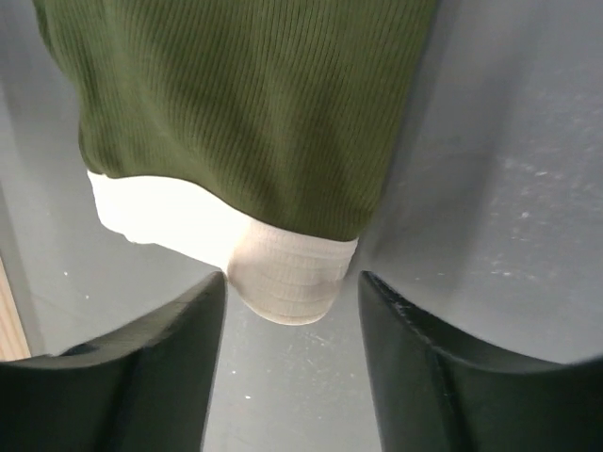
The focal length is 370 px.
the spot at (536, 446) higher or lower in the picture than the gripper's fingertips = lower
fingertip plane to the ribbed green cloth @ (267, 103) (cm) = 3.2
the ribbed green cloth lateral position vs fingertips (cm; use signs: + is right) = -0.8
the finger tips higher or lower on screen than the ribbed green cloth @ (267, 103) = lower
